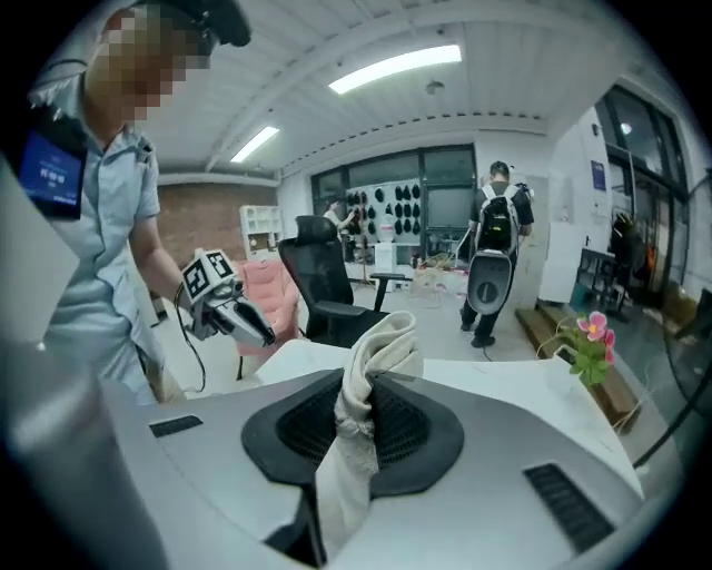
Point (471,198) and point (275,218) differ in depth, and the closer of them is point (471,198).
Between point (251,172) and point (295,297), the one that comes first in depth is point (295,297).
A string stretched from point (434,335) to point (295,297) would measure 1.43 m.
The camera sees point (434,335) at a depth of 1.67 m.
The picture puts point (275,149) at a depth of 2.64 m.
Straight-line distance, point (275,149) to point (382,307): 3.71 m.
